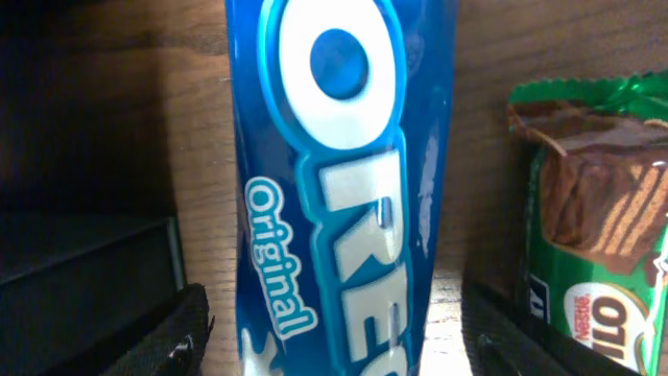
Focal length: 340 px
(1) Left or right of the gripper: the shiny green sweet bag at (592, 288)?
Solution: right
